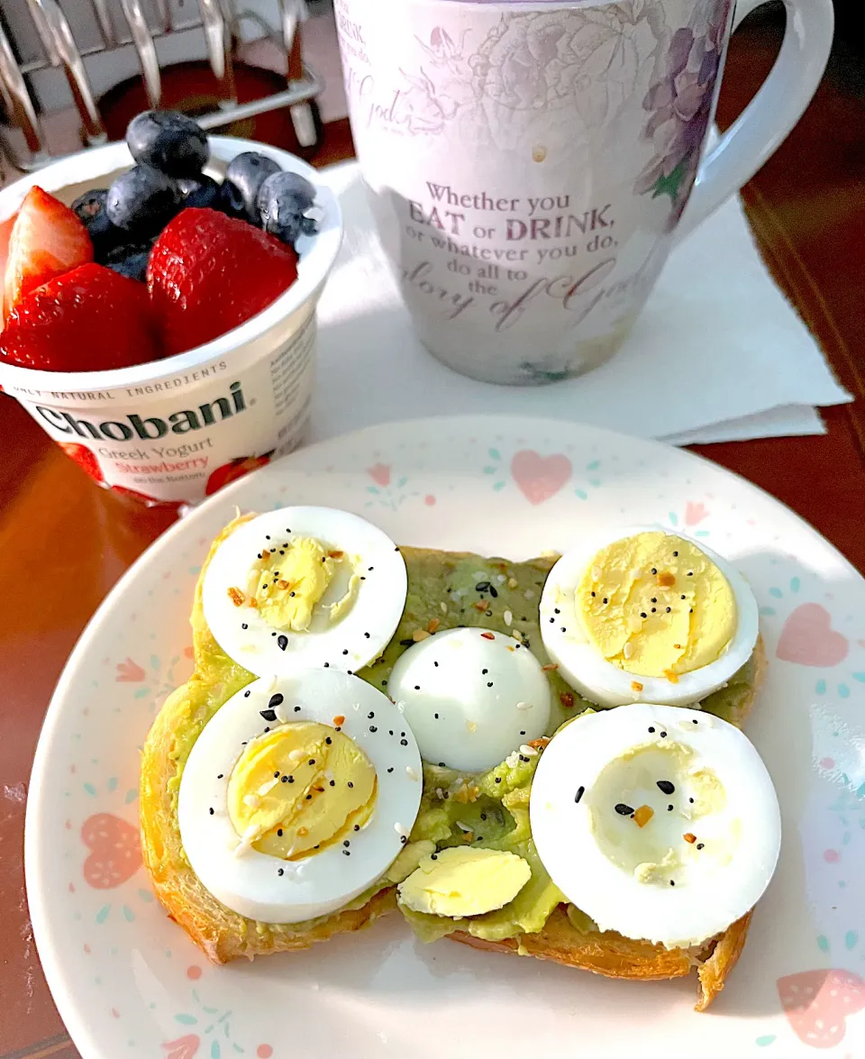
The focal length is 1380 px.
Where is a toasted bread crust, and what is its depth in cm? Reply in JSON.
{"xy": [279, 937], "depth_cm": 26.1}
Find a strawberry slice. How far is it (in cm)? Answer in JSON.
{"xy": [213, 276], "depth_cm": 28.7}
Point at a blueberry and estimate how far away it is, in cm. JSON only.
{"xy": [168, 142], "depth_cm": 30.2}
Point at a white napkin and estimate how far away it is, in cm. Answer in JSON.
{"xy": [642, 391], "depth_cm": 34.9}
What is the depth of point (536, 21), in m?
0.258
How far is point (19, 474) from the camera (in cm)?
34.4
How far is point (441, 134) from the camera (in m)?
0.281
